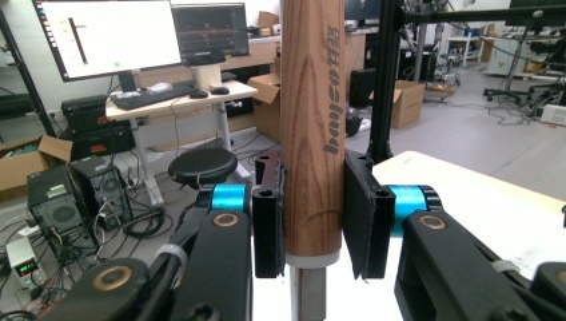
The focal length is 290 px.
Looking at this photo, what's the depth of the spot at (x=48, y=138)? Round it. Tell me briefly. Approximately 2.2 m.
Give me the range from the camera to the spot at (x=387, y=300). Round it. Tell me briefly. About 0.4 m.
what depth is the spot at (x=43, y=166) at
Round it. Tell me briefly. About 1.9 m from the camera.
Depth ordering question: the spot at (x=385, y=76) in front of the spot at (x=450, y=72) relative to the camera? Yes
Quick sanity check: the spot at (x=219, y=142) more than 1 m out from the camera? Yes
